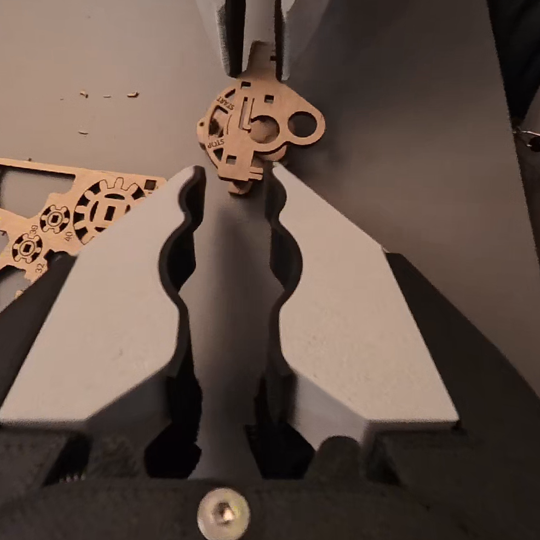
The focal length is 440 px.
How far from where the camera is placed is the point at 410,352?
78 mm

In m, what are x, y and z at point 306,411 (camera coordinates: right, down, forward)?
(0.005, 0.021, 0.075)

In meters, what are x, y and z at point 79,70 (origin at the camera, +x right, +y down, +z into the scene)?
(-0.088, -0.093, 0.185)

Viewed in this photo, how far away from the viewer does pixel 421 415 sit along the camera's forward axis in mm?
70

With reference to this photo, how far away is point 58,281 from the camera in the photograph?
8.7 cm

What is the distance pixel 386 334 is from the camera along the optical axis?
0.266 ft

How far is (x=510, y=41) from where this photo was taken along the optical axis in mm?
297

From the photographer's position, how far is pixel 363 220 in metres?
0.157

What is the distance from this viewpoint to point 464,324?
8.4 centimetres

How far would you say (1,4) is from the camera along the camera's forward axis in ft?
0.657

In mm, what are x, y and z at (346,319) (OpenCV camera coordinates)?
(13, 8, 83)

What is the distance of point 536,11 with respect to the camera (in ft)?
0.984
